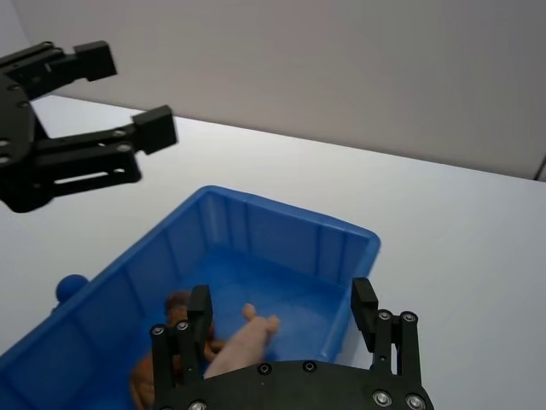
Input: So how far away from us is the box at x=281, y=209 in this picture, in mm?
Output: Depth: 306 mm.
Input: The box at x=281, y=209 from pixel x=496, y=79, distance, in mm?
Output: Around 333 mm.
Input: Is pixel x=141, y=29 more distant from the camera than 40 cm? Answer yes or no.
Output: Yes
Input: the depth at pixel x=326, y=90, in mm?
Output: 515 mm.
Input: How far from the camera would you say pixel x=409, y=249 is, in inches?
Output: Its depth is about 14.4 in.
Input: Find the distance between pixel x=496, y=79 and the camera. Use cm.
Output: 41.5 cm, roughly.
